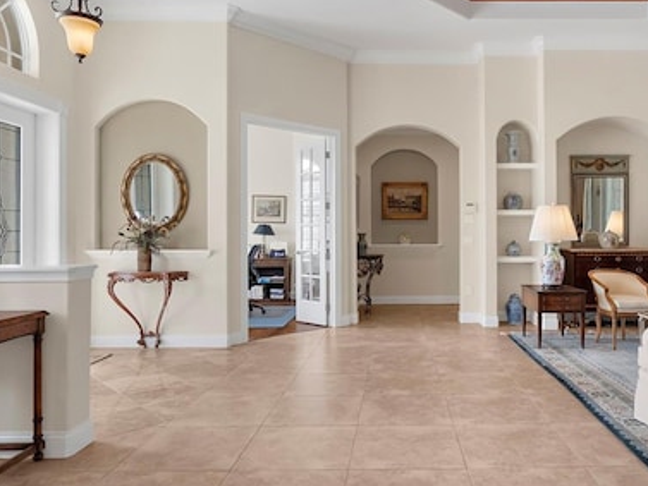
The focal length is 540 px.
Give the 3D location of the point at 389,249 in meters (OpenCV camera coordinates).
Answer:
(1.13, 0.11, 9.08)

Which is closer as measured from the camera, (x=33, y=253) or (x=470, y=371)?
(x=470, y=371)

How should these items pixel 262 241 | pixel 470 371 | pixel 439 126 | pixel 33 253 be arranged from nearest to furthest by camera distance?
1. pixel 470 371
2. pixel 33 253
3. pixel 439 126
4. pixel 262 241

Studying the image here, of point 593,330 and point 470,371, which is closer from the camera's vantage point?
point 470,371

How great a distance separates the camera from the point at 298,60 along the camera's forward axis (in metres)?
6.42

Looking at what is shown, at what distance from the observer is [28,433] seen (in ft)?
10.7

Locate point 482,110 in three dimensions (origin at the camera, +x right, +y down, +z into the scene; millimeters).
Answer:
(1973, -1648, 6494)

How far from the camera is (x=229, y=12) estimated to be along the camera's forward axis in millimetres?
5765

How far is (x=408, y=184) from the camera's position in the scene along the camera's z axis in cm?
907

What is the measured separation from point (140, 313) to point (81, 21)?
2898 millimetres

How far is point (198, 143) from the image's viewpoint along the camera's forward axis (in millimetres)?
5984

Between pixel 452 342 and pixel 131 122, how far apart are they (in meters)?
4.13

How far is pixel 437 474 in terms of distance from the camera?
8.73ft

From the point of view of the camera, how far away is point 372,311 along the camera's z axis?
8.12 meters

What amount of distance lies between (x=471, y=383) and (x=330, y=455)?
1624mm

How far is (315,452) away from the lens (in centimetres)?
304

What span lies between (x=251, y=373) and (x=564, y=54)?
5.00 metres

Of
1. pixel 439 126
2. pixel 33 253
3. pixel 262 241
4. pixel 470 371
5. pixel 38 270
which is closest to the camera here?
pixel 38 270

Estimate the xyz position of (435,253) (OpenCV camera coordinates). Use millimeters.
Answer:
(1905, 171, 8998)

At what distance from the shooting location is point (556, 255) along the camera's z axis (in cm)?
546

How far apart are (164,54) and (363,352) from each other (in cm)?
372

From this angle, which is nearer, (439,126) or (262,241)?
(439,126)

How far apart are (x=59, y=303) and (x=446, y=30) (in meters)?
4.79
